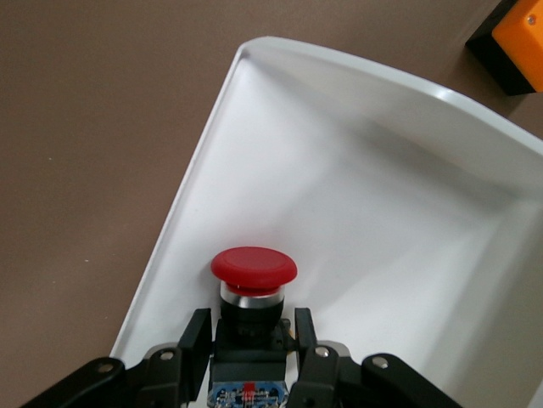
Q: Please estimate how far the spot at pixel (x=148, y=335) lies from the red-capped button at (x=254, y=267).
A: about 6.8 cm
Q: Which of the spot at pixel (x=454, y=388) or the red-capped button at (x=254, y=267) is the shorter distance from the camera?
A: the red-capped button at (x=254, y=267)
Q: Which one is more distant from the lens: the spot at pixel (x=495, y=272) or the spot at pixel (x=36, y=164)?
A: the spot at pixel (x=36, y=164)
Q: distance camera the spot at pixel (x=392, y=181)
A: about 16.1 cm
